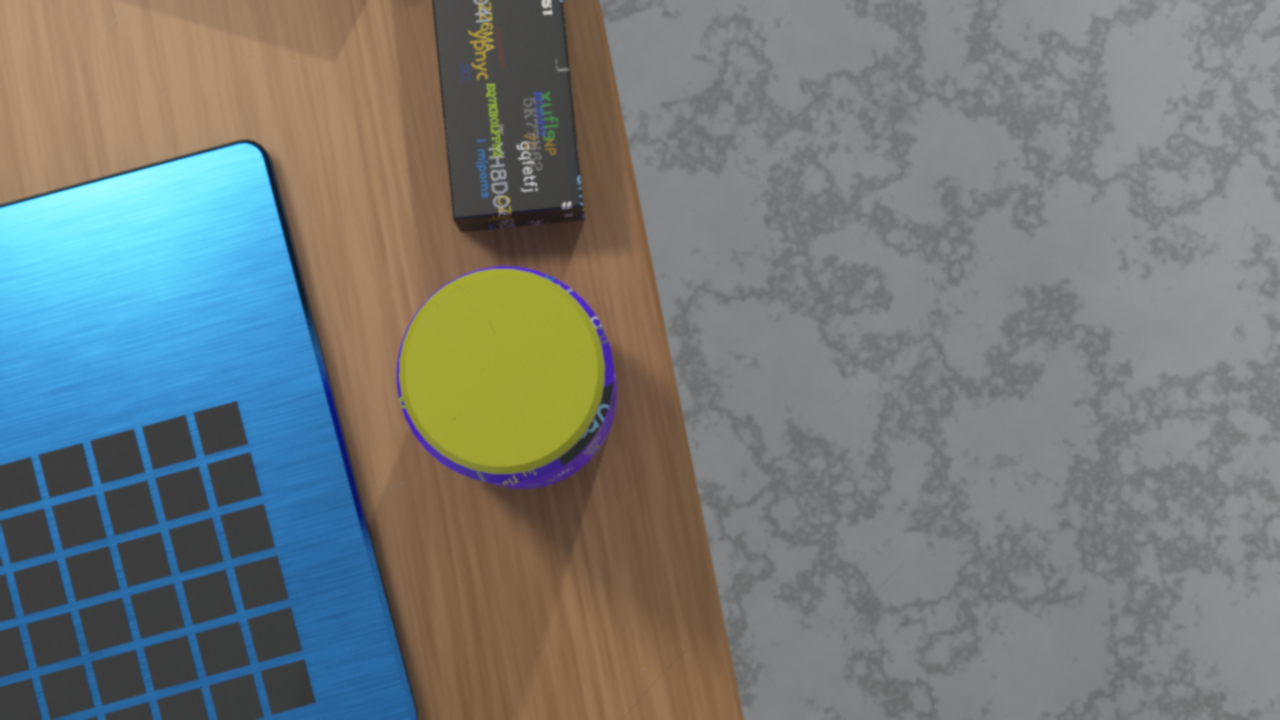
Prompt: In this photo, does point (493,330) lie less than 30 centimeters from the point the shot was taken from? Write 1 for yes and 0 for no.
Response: 0

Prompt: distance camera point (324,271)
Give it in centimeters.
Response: 84.2 centimeters.

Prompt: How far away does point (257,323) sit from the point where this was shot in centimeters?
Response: 82.8 centimeters.

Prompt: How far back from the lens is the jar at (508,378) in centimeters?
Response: 70.3 centimeters.

